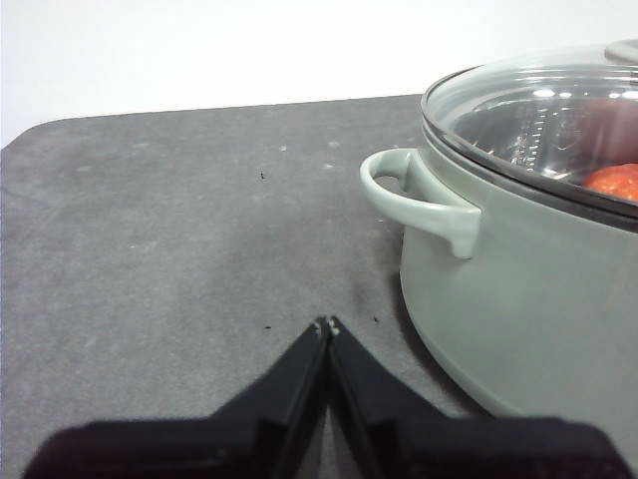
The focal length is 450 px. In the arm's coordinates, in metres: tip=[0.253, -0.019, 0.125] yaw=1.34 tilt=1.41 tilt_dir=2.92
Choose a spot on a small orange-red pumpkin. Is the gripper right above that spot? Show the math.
Small orange-red pumpkin: at (617, 182)
Going straight down, the gripper lands: below the picture
Offset right in the picture ≈ 0.169 m
Offset up in the picture ≈ 0.143 m
Picture right, in the arm's axes = (cos(yaw), sin(yaw)) = (cos(1.34), sin(1.34)) = (0.229, 0.973)
Picture up, in the arm's axes = (-sin(yaw), cos(yaw)) = (-0.973, 0.229)
Move = offset right × picture right + offset up × picture up = 0.169 × (0.229, 0.973) + 0.143 × (-0.973, 0.229) = (-0.100, 0.197) m
New position = tip + move = (0.253, -0.019) + (-0.100, 0.197) = (0.153, 0.178) m
Length of the move = √((-0.100)² + 0.197²) = 0.221 m
Lined up (within 0.02 m)? 0.221 ≥ 0.02, so no
